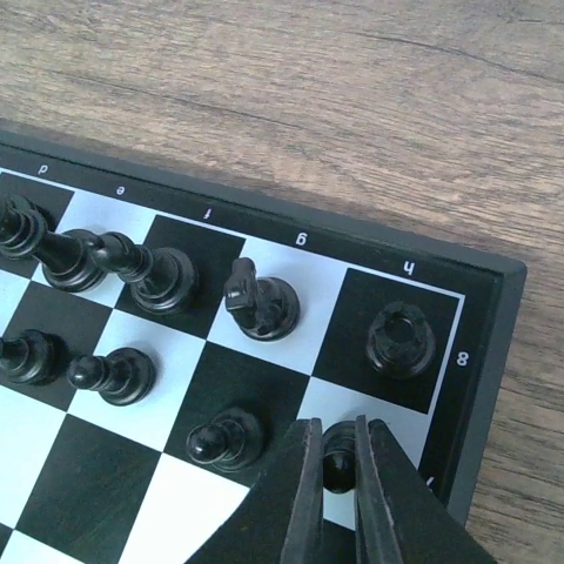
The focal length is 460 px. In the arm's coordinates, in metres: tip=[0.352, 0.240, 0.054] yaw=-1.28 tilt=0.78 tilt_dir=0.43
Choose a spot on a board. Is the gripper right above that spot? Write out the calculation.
Board: at (69, 476)
Going straight down, the gripper lands at: (342, 446)
Gap right in the image ≈ -0.077 m
Gap up in the image ≈ -0.009 m
Image right, in the arm's axes = (cos(yaw), sin(yaw)) = (cos(-1.28), sin(-1.28)) = (0.287, -0.958)
Image up, in the arm's axes = (-sin(yaw), cos(yaw)) = (0.958, 0.287)
Move = gap right × image right + gap up × image up = -0.077 × (0.287, -0.958) + (-0.009) × (0.958, 0.287) = (-0.031, 0.071) m
Target = tip + move = (0.352, 0.240) + (-0.031, 0.071) = (0.321, 0.311) m
Length of the move = √((-0.031)² + 0.071²) = 0.077 m
Lined up (within 0.02 m)? 0.077 ≥ 0.02, so no
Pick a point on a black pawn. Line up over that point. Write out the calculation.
Black pawn: at (122, 376)
Going straight down, the gripper lands at: (342, 446)
Gap right in the image ≈ -0.059 m
Gap up in the image ≈ 0.017 m
Image right, in the arm's axes = (cos(yaw), sin(yaw)) = (cos(-1.28), sin(-1.28)) = (0.287, -0.958)
Image up, in the arm's axes = (-sin(yaw), cos(yaw)) = (0.958, 0.287)
Move = gap right × image right + gap up × image up = -0.059 × (0.287, -0.958) + 0.017 × (0.958, 0.287) = (-0.001, 0.061) m
Target = tip + move = (0.352, 0.240) + (-0.001, 0.061) = (0.351, 0.301) m
Length of the move = √((-0.001)² + 0.061²) = 0.061 m
Lined up already (within 0.02 m)? 0.061 ≥ 0.02, so no
